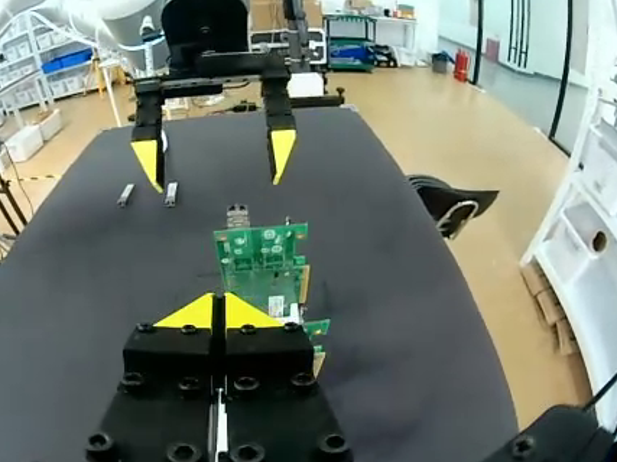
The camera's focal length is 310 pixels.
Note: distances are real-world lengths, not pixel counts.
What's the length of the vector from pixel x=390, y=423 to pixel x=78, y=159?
Pixel x=390, y=423 and pixel x=78, y=159 are 74.5 centimetres apart.

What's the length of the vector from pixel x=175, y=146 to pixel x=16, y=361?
Pixel x=175, y=146 and pixel x=16, y=361 are 50.6 centimetres apart.

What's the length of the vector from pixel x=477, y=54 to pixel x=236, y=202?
Pixel x=477, y=54 and pixel x=236, y=202 are 421.6 centimetres apart.

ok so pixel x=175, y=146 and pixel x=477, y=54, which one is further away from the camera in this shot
Between pixel x=175, y=146 and pixel x=477, y=54, the object deeper in the scene is pixel x=477, y=54.

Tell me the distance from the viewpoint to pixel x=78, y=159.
Looking through the camera, pixel x=78, y=159 is about 53.1 centimetres away.

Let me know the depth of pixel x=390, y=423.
Seen from the camera, pixel x=390, y=423 lies at a depth of 23.5 centimetres.

